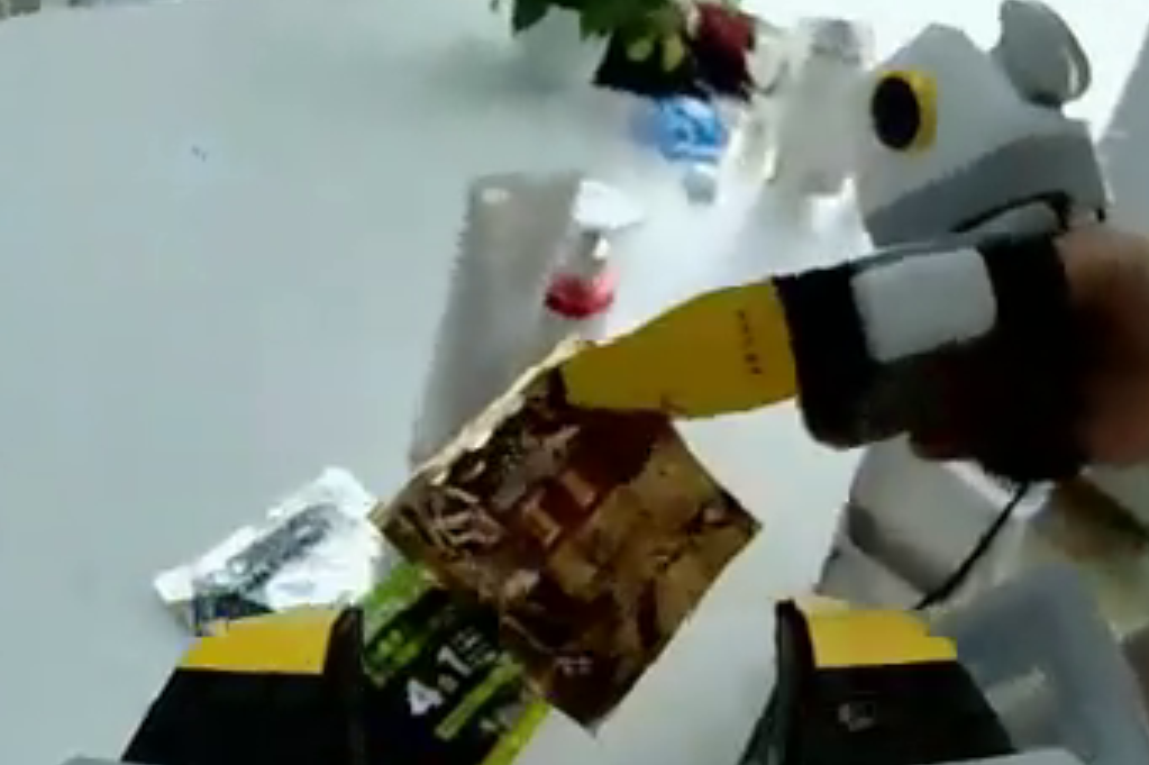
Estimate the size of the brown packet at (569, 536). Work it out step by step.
Physical size ~ 5.3 cm
Edge pixels: (494, 612), (675, 431)
Size in pixels = sqrt((675 - 494)**2 + (612 - 431)**2) = 256 px
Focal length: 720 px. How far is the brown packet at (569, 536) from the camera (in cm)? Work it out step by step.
Depth = focal length * physical size / size in pixels = 720 * 5.3 / 256 = 14.9 cm
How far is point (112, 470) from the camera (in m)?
0.300
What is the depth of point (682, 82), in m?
1.186
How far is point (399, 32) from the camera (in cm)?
110.5
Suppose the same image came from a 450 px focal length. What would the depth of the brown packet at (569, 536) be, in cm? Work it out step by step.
Depth = focal length * physical size / size in pixels = 450 * 5.3 / 256 = 9.3 cm
